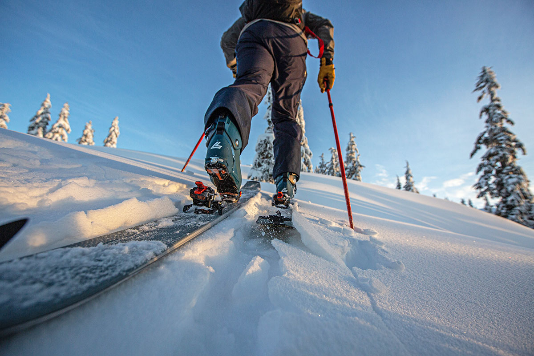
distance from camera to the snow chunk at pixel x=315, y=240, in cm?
71.4 cm
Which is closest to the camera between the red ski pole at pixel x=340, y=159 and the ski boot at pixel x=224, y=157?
the ski boot
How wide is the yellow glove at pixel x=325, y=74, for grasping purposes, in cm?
10.0 cm
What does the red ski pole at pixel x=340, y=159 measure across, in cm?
1.9 cm
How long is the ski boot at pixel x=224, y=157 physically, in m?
0.349 m
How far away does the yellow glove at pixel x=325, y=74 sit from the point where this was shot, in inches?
55.9 in
